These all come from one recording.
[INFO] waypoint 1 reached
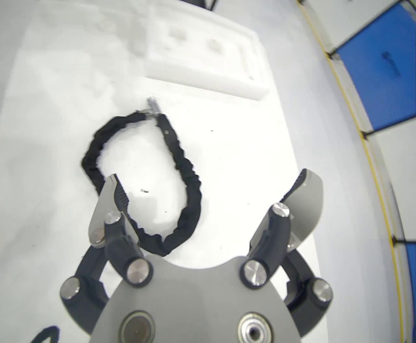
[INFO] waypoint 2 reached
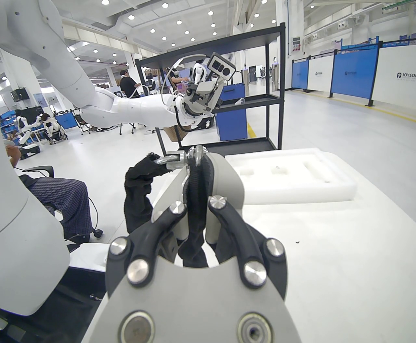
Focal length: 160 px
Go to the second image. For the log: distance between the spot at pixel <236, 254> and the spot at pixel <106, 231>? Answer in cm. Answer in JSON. {"result_cm": 150.5}
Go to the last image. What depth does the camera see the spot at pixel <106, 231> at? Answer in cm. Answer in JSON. {"result_cm": 126.9}
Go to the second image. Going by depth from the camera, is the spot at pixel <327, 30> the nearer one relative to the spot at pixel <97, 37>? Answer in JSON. {"result": true}
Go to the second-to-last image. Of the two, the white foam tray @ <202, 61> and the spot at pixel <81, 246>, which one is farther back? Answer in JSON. {"result": "white foam tray @ <202, 61>"}
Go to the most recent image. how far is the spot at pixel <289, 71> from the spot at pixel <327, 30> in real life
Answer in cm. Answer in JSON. {"result_cm": 169.9}
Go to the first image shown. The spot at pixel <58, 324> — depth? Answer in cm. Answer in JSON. {"result_cm": 17.8}
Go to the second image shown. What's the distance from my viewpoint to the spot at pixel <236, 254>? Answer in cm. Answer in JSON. {"result_cm": 6.5}
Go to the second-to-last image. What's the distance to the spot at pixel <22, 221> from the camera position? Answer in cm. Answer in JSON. {"result_cm": 19.3}
